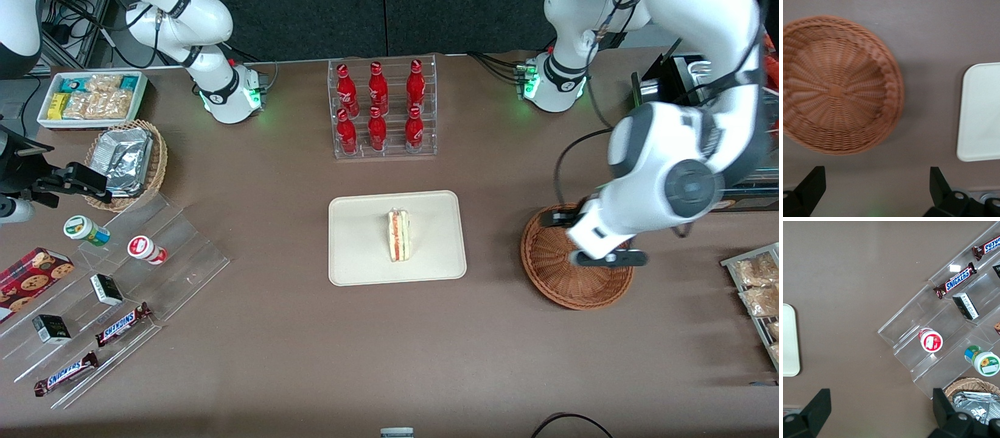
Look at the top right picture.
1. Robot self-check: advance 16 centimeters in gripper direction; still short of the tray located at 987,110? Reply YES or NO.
YES
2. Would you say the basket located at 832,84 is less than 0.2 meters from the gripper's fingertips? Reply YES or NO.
NO
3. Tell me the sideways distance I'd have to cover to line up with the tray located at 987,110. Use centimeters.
Estimate: 25.1 centimeters right.
